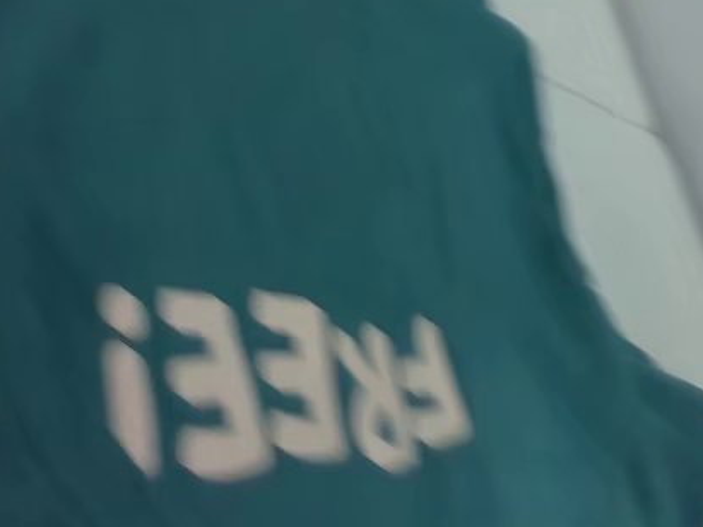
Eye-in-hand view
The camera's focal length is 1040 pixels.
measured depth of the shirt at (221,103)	34.8 cm
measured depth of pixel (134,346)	27.2 cm
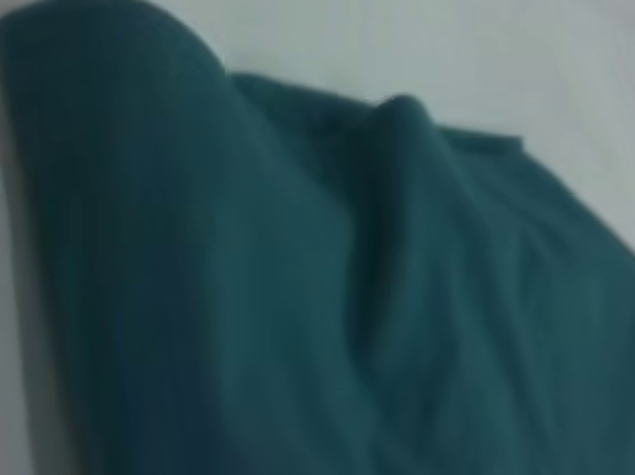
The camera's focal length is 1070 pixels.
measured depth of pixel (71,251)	24.6 cm
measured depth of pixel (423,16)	45.2 cm
